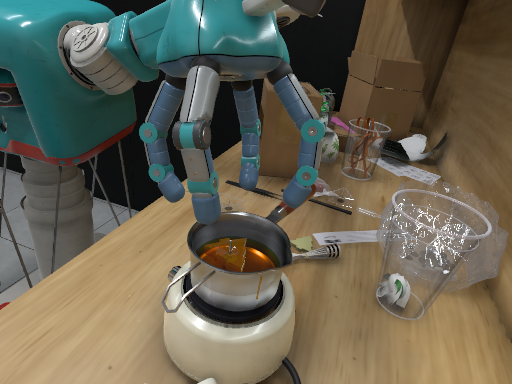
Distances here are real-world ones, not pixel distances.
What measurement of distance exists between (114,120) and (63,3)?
237 millimetres

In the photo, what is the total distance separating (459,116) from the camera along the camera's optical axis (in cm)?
76.4

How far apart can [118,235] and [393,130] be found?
833 millimetres

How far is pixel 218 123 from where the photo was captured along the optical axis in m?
1.47

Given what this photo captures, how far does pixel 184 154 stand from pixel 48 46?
0.56m

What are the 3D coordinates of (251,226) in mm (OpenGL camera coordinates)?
(-4, -32, -306)

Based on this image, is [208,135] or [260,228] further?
[260,228]

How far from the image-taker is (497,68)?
607 mm

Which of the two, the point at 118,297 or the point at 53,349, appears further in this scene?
the point at 118,297

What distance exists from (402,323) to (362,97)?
755 mm

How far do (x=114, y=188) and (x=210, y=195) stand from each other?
1.84 m

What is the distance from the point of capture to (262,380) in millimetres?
277

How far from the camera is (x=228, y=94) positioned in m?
1.40

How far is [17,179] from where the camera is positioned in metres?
2.01

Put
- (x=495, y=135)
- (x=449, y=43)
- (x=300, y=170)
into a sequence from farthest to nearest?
(x=449, y=43), (x=495, y=135), (x=300, y=170)

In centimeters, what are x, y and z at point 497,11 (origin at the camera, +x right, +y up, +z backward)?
(51.3, 38.4, -69.7)

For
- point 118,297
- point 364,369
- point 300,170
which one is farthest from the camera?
point 118,297

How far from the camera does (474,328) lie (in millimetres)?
359

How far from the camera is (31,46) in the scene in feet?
1.79

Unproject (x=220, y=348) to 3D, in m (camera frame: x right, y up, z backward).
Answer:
(-0.027, -0.117, -0.245)

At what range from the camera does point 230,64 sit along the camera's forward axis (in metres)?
0.18

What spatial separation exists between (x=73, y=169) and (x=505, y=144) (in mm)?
939

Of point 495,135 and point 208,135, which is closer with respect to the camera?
point 208,135
